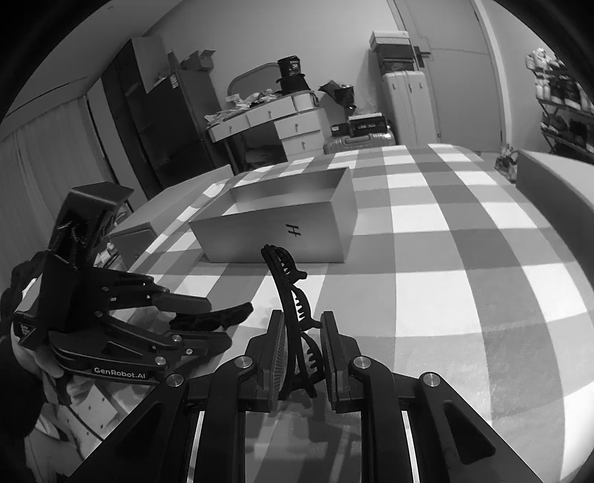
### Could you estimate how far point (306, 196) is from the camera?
29.0 cm

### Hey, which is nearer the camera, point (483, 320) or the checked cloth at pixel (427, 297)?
point (483, 320)

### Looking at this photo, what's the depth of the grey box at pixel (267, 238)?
22.8 cm

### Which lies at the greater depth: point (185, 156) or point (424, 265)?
point (185, 156)

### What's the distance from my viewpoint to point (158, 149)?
187.9 cm

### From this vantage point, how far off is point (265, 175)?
59.2 cm

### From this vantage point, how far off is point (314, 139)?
157.1 cm

